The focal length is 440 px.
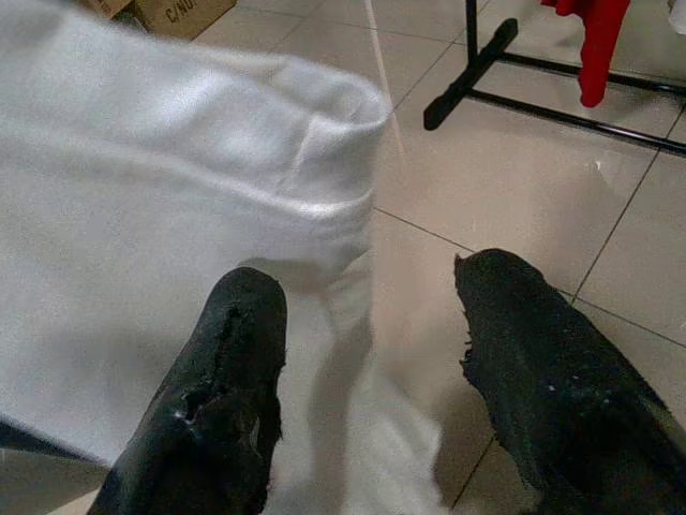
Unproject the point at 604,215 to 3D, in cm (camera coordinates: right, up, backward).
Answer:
(46.2, 6.8, -76.9)

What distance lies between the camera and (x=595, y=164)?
2.715 feet

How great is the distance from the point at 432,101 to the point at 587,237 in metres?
0.481

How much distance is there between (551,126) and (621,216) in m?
0.247

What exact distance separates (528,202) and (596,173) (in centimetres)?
14.1

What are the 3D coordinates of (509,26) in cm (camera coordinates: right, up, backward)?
(37.9, 52.3, -99.2)

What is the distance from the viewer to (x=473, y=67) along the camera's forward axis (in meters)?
0.979

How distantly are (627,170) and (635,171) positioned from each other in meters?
0.012

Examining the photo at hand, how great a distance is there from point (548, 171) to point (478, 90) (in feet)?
0.893

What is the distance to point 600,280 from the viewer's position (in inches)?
27.01

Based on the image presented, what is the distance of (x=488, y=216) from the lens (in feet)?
2.702

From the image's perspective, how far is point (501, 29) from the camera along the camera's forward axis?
3.249 feet

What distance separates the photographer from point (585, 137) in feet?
2.829

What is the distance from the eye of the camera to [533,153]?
87.2cm

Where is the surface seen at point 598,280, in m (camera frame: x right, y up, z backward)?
(0.404, -0.043, -0.687)

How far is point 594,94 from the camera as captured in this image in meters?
0.811

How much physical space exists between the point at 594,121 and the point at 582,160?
88 mm

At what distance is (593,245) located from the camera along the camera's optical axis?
736mm
